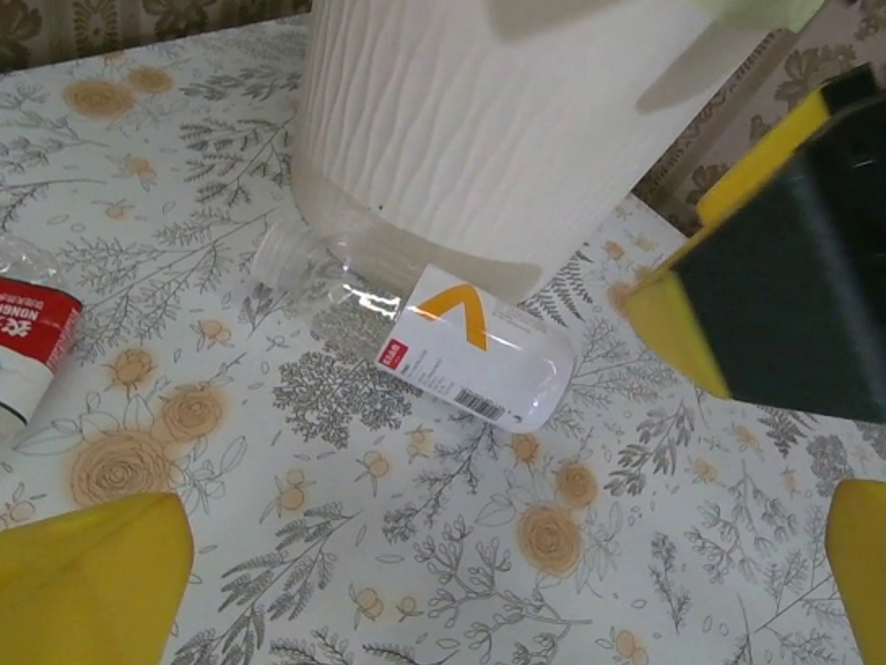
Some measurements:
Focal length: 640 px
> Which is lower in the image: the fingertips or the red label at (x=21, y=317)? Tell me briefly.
The fingertips are lower in the image.
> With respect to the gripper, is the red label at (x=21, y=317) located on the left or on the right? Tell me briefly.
Should be left.
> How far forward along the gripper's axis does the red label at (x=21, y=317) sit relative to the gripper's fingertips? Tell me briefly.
177 mm forward.
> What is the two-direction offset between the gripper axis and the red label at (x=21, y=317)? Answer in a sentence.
Shift 214 mm left and 64 mm down.
